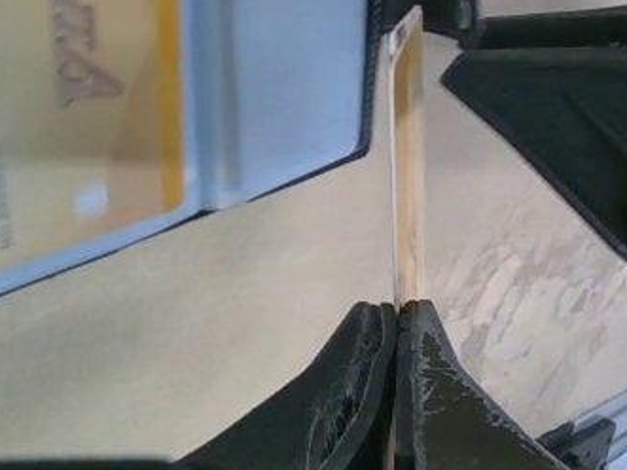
the camera and the spot at pixel column 167, row 408 more than 20 cm apart?

yes

From where this photo was taken, how far away is the spot at pixel column 156, row 171? (Unit: cm)

21.6 cm

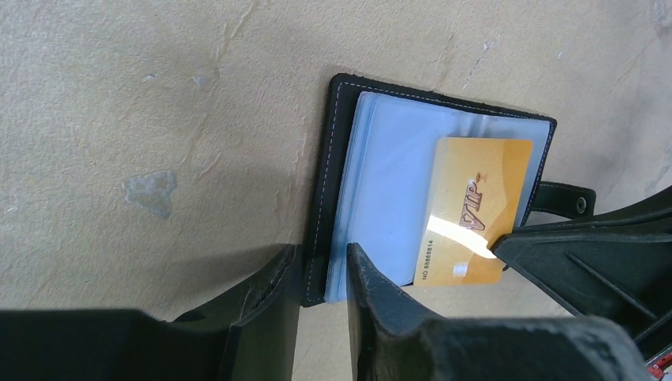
the camera and the spot at pixel column 231, row 44 more than 7.4 cm apart?

yes

From where this photo was taken, how far away is the spot at pixel column 128, row 90? (Unit: cm)

10.5 cm

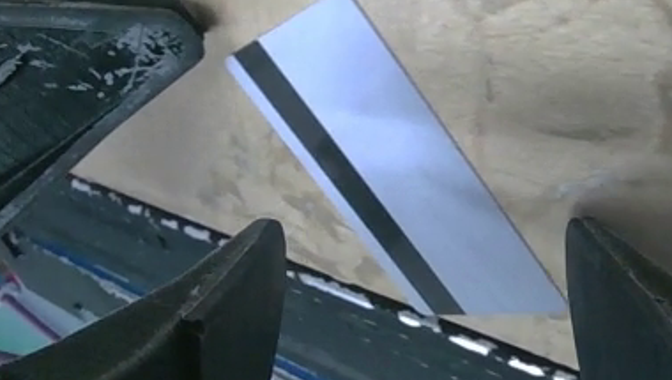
the camera and the spot at pixel column 667, row 347 more than 5.7 cm apart?

yes

From where this photo was taken, how far away is the spot at pixel column 418, row 205? (Unit: cm)

17.6 cm

